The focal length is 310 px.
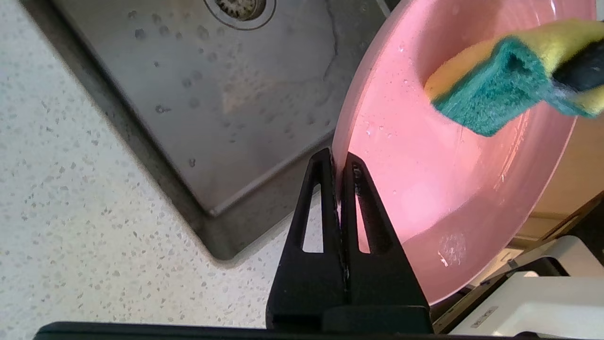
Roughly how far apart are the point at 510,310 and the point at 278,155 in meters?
0.359

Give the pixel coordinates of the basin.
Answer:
(236, 103)

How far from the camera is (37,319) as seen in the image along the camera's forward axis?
21.3cm

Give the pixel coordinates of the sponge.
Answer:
[505,85]

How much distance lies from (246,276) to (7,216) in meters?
0.177

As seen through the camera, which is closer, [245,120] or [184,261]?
[184,261]

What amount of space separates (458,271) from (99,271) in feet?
0.870

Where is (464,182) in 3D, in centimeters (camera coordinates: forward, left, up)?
(22.6, -12.0, -0.6)

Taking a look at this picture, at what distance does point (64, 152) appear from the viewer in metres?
0.221

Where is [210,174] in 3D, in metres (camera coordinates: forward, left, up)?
(0.455, 0.137, 0.001)

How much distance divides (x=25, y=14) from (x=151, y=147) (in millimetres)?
226

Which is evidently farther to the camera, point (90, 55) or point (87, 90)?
point (90, 55)

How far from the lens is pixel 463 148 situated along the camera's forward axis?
21.1cm

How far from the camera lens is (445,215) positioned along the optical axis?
22.9 centimetres

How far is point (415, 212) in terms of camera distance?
21.2 cm

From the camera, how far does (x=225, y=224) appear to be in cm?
43.0

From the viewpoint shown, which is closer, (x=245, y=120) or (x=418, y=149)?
(x=418, y=149)

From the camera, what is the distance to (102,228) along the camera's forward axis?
230 millimetres

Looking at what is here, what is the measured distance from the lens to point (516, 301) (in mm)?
331
